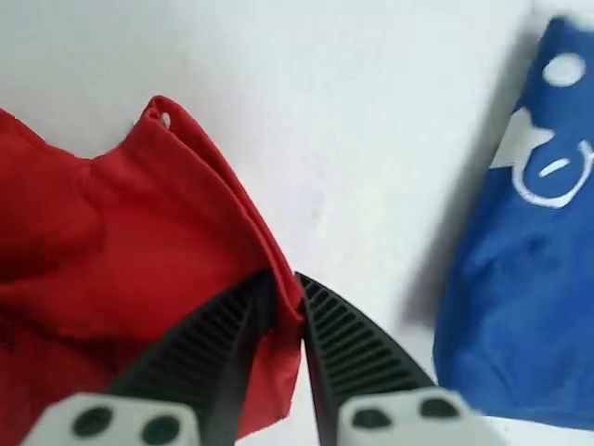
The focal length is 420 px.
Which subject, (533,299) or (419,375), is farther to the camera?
(533,299)

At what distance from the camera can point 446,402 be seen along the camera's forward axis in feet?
0.251

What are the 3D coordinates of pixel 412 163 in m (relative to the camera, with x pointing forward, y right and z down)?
(0.174, 0.044, -0.025)

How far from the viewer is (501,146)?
163 millimetres

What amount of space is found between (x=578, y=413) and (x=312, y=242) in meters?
0.130

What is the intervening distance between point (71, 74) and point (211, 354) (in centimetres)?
13.2

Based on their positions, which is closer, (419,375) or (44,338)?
(419,375)

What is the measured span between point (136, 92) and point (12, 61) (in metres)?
0.049

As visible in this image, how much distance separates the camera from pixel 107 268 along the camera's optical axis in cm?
15.6

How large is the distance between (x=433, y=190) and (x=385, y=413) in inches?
4.75

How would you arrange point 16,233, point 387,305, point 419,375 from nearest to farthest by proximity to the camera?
1. point 419,375
2. point 16,233
3. point 387,305

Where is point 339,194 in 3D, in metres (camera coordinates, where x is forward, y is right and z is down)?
(0.179, 0.014, -0.012)

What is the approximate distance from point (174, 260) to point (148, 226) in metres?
0.017

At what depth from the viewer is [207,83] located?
0.165 metres

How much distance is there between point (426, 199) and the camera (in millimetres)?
179

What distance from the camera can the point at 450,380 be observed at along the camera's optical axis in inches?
6.68

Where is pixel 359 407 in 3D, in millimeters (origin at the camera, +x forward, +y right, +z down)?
(76, 10, 33)

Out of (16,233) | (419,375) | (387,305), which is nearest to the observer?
(419,375)

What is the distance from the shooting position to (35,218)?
5.99 inches

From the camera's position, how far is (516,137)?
0.156 meters

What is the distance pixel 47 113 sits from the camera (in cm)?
17.0

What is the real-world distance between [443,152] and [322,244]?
0.064 meters
